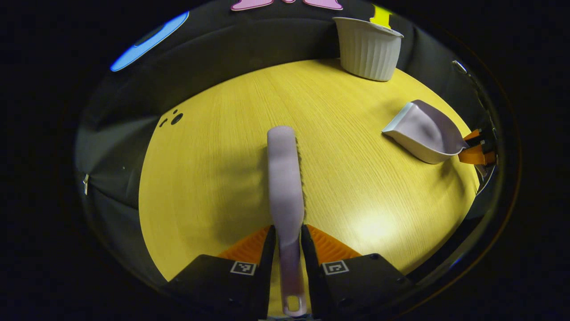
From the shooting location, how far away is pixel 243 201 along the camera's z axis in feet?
0.66

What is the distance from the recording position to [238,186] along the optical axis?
0.704 feet

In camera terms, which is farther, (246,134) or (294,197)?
(246,134)

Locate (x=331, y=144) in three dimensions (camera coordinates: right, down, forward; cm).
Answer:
(7.7, -3.5, 22.3)

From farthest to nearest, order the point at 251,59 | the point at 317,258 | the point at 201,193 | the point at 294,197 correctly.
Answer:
the point at 251,59, the point at 201,193, the point at 294,197, the point at 317,258

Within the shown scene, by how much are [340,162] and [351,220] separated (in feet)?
0.32

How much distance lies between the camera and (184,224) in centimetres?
19.4

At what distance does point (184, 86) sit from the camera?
0.34 meters

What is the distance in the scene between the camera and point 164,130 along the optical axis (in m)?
0.34

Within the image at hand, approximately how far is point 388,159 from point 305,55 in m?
0.48

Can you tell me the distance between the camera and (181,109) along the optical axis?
0.38 metres

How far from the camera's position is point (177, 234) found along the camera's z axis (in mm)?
184

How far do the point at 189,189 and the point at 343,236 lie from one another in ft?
0.90

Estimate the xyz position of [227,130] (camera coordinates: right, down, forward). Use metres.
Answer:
(-0.120, -0.077, 0.276)

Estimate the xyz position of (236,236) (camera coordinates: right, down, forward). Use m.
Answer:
(-0.071, 0.123, 0.177)

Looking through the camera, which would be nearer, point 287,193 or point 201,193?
point 287,193

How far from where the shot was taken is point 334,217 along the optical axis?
0.561 ft

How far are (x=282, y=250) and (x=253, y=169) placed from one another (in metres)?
0.14

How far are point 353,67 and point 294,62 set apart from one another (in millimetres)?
225

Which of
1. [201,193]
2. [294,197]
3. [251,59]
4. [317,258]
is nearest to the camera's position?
[317,258]

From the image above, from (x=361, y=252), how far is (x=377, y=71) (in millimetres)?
467

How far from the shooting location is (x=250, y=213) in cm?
19.2
